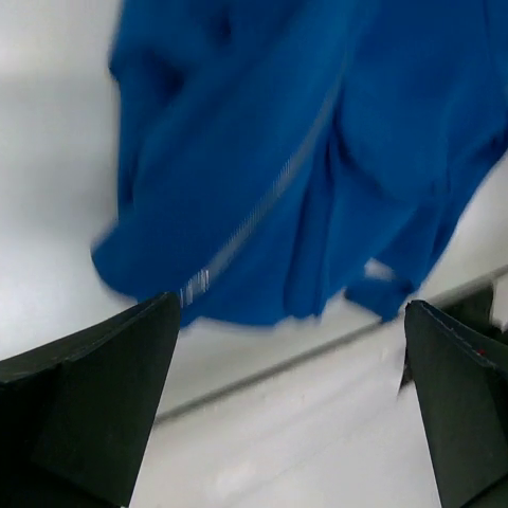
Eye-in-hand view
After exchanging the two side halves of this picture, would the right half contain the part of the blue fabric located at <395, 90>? no
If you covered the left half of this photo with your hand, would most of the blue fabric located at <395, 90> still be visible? yes
